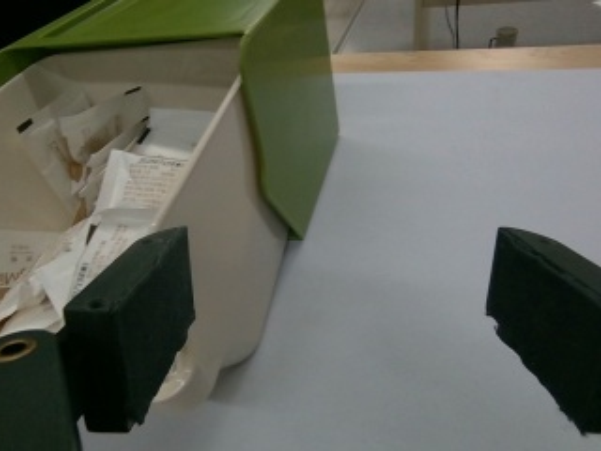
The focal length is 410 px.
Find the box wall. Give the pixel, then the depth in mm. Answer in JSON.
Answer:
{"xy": [224, 245], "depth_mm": 164}

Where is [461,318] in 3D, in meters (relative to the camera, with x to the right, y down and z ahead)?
(0.079, 0.046, 0.200)

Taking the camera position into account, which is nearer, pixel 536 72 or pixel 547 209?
pixel 547 209

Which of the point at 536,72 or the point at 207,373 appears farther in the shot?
the point at 536,72

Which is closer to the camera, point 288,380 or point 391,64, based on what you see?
point 288,380

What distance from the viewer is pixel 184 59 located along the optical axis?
0.209 metres

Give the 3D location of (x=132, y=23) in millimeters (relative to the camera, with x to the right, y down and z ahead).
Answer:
(-87, -105, 212)

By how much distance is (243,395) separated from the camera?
0.629 feet

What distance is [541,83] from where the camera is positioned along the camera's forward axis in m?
0.335

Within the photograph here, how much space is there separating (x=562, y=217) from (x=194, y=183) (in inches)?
8.29

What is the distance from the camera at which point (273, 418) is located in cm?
18.2

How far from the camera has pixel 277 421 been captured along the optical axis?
18.0 centimetres

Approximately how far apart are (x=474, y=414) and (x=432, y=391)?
0.018 meters

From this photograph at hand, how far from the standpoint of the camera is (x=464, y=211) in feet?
0.817

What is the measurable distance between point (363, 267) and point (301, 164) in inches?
2.73

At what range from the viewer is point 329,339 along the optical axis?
20.5 centimetres

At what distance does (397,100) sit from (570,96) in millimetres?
133

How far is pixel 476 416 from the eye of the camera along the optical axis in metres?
0.168
